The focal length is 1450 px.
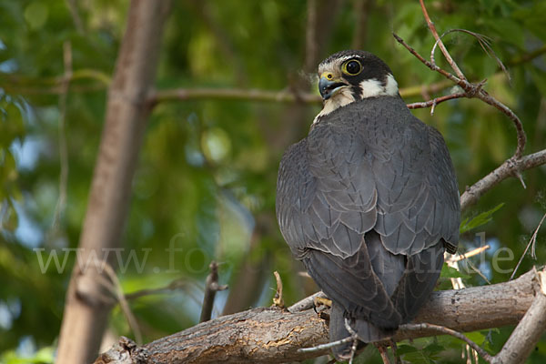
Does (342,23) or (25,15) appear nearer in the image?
(25,15)

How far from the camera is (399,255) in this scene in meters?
5.92

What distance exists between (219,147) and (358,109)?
9040 mm

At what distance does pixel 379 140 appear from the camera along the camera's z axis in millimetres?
6957

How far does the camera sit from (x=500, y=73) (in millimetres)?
8633

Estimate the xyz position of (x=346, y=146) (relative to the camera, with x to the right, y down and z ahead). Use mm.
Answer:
(351, -168, 6957)

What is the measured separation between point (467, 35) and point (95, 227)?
2737 millimetres

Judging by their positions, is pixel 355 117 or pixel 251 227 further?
pixel 251 227

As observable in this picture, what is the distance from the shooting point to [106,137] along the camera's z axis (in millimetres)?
9453

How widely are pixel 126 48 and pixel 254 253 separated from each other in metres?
2.56

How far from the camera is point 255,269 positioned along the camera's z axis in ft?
41.0

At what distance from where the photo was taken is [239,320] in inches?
238

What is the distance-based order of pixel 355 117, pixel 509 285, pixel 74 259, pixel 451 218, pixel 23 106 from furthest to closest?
pixel 74 259 → pixel 23 106 → pixel 355 117 → pixel 451 218 → pixel 509 285

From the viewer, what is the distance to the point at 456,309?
543cm

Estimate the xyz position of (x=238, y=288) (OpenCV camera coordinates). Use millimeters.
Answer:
(-299, 935, 12711)

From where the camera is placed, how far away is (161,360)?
598 centimetres

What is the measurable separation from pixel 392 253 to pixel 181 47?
28.9ft

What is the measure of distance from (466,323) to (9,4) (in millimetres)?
5910

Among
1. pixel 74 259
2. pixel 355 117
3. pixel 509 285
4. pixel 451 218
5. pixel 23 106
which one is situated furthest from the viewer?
pixel 74 259

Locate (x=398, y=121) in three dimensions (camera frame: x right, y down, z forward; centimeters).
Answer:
(63, -30, 726)

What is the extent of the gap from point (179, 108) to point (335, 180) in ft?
15.8

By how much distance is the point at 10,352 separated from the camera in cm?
1037

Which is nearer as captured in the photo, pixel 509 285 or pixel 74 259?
pixel 509 285
